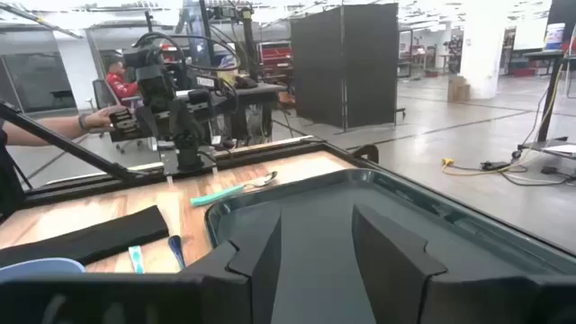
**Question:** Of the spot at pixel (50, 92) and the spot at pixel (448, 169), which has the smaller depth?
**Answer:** The spot at pixel (448, 169)

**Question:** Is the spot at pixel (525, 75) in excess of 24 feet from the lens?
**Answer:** No

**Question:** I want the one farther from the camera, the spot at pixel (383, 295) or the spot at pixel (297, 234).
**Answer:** The spot at pixel (297, 234)

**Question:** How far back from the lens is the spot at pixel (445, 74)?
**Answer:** About 17.4 feet

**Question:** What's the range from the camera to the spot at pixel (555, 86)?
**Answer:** About 8.5 feet

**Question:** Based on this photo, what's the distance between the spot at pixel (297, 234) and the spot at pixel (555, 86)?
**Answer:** About 10.8 feet

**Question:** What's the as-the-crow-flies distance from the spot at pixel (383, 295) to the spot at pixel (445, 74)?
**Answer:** About 20.2 feet

